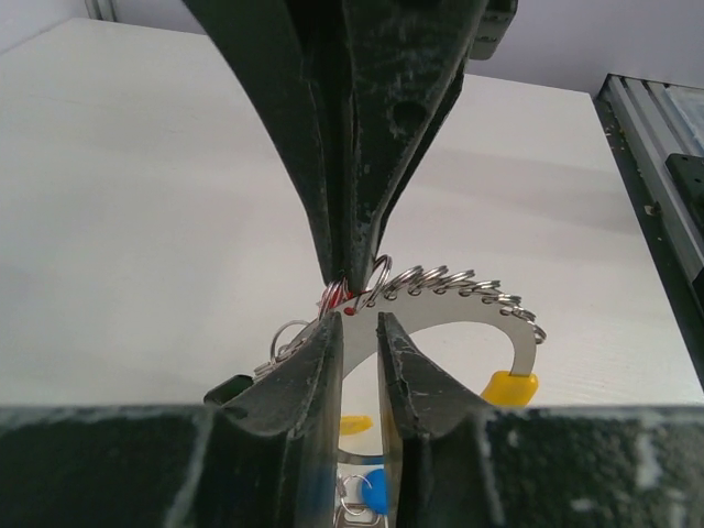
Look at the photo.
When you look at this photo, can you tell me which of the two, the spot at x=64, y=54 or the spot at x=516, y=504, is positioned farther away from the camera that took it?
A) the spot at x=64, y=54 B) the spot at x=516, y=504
A)
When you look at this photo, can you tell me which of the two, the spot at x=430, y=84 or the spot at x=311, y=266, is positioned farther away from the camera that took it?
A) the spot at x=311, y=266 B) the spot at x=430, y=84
A)
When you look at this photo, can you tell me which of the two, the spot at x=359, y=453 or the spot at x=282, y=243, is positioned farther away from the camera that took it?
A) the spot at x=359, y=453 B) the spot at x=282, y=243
B)
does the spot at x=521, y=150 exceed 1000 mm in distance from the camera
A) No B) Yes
A)
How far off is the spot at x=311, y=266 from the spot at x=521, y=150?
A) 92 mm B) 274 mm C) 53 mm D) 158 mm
B)
